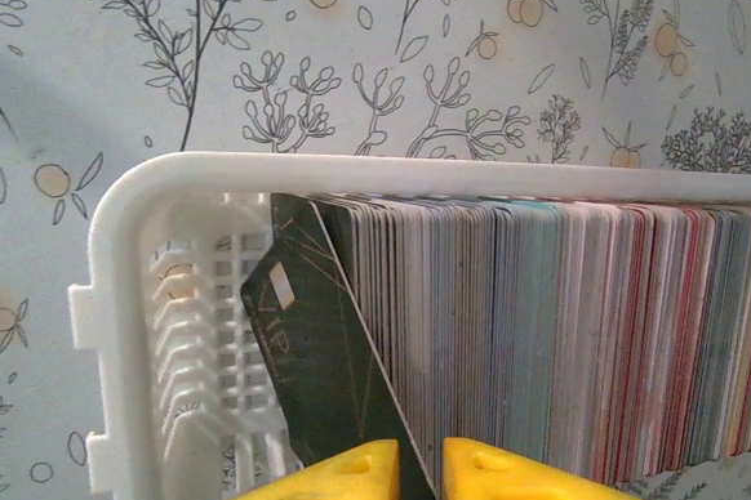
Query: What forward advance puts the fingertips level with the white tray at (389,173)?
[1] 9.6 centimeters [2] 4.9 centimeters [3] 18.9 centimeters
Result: 2
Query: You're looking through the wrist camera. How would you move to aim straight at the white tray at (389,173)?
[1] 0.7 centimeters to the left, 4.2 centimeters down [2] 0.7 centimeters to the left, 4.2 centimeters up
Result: 2
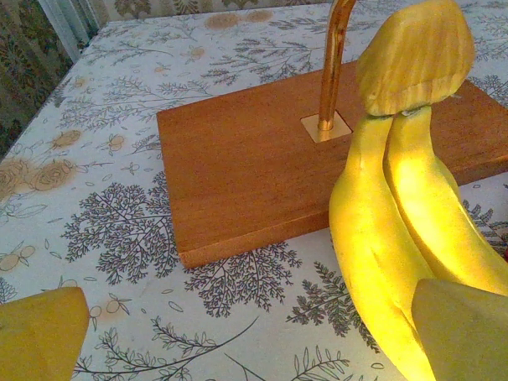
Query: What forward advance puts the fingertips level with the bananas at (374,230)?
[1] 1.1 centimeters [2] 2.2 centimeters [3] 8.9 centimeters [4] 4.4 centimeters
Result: 4
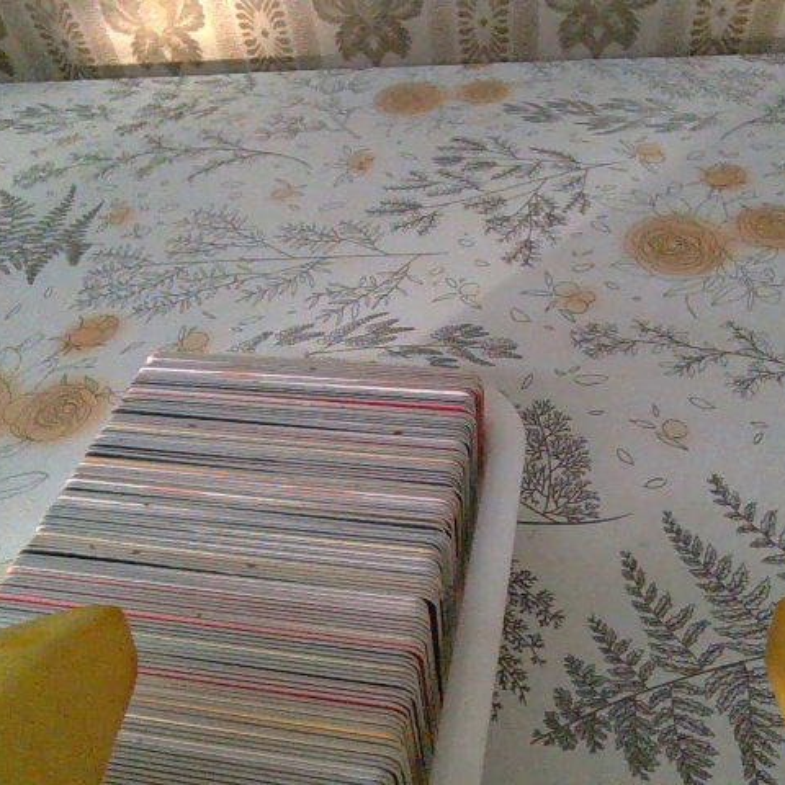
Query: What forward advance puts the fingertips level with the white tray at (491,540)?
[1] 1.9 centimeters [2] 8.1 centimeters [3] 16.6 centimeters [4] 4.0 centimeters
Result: 4
